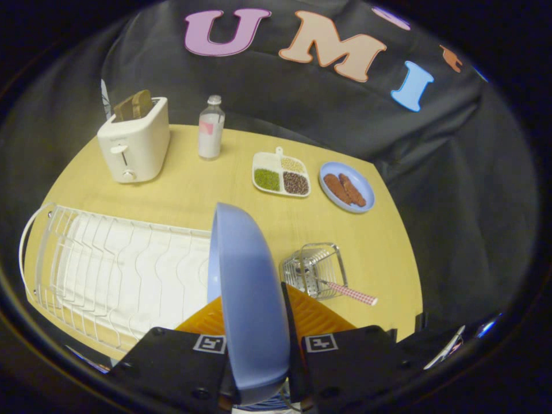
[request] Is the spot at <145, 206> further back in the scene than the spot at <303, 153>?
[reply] no
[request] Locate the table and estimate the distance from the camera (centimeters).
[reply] <217, 184>, 43 centimetres
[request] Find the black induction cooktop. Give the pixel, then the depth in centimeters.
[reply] can't see any black induction cooktop
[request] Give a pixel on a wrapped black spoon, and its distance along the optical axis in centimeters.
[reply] not in this picture
